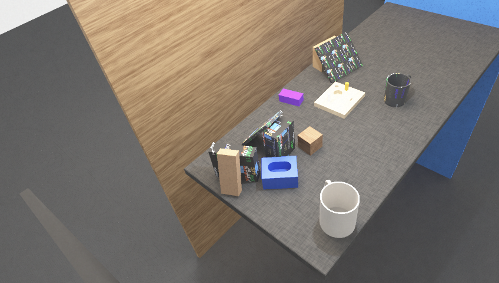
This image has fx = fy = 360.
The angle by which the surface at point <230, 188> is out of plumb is 17 degrees.
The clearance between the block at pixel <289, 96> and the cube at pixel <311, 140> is 16 cm.
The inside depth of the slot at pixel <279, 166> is 4 cm.
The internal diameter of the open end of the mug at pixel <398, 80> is 7 cm.
